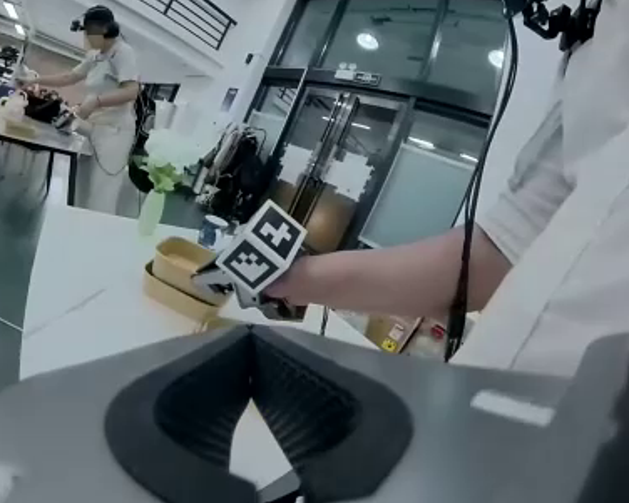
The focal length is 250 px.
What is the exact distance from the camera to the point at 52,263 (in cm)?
29.1

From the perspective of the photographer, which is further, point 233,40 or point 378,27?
point 233,40

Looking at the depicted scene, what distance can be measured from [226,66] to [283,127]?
1.833 m

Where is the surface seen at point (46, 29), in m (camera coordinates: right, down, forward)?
(-4.039, -3.400, 1.525)

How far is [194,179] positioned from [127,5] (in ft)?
10.019

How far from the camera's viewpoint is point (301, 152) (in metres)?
3.414

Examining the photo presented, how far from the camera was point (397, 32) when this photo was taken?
107.38 inches

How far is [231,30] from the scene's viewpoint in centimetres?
350.0

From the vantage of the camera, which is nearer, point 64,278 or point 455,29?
point 64,278

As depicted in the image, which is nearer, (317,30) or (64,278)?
(64,278)

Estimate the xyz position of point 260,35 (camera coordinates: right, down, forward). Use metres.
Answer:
(-0.743, -3.612, 3.243)

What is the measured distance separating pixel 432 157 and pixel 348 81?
1.500 metres

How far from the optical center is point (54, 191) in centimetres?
167.0

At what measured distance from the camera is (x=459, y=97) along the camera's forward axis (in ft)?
8.022

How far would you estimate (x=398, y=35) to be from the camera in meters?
2.721

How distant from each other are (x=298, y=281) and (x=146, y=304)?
0.280m

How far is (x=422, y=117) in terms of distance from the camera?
109.78 inches

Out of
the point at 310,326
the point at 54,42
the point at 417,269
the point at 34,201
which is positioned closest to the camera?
the point at 417,269

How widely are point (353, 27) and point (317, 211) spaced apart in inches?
113.29

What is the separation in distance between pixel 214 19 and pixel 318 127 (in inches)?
118.16

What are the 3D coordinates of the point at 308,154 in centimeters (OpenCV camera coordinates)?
(-4.8, -134.0, 336.4)

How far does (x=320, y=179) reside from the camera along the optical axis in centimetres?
333.7

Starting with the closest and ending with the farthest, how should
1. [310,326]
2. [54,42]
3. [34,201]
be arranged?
[310,326]
[34,201]
[54,42]
